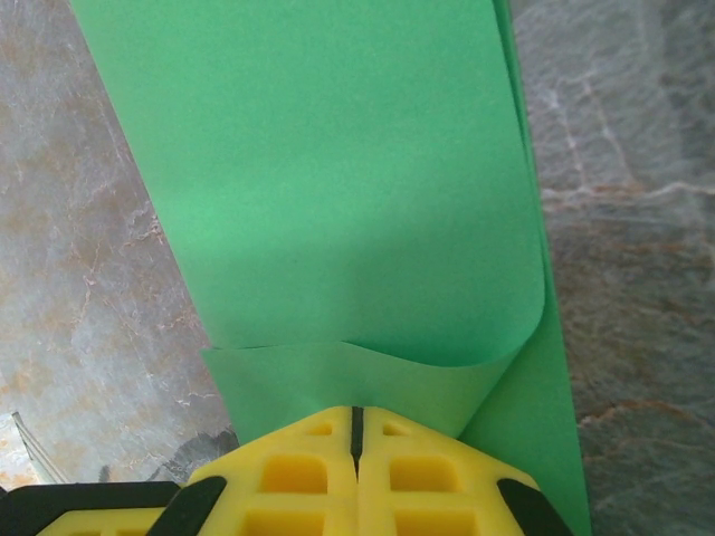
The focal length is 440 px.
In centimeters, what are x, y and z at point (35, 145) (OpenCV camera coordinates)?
(-13.6, -4.9, 18.0)

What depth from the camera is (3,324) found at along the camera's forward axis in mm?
391

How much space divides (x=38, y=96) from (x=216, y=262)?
11.4 cm

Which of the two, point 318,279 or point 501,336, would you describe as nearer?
point 501,336

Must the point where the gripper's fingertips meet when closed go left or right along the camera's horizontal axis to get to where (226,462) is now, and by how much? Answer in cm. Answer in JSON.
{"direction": "left", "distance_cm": 2.1}

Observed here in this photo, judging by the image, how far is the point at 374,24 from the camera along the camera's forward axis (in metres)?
0.062

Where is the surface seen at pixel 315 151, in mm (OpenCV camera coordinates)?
(-8, -20, 77)

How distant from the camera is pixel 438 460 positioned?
7.0cm

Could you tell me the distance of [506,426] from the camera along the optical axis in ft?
0.232

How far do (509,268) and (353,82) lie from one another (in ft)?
0.121

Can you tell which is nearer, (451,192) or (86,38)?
(451,192)

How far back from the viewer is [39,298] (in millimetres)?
263

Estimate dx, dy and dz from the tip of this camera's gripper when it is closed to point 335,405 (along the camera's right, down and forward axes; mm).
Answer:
(-6, -4, 4)

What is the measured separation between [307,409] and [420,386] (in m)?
0.036

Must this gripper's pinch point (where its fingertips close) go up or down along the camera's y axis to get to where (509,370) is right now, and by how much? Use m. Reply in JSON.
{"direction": "up", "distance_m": 0.019}

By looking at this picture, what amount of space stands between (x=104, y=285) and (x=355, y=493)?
16.0cm

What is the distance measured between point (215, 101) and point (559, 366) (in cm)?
8.0

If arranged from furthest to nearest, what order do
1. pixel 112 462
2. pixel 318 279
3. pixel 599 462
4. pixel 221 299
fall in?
pixel 112 462
pixel 221 299
pixel 318 279
pixel 599 462

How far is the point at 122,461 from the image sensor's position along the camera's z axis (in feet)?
0.845

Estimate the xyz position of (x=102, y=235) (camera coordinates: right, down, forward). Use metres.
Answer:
(-0.097, -0.011, 0.161)

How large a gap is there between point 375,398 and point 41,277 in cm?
24.0

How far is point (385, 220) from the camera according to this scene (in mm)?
73

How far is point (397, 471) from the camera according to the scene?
0.070 metres

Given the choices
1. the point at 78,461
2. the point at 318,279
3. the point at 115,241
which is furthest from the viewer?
the point at 78,461

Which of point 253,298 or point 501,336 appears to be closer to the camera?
point 501,336

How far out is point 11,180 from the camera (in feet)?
0.721

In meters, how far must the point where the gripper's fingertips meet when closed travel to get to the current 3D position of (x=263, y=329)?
0.034
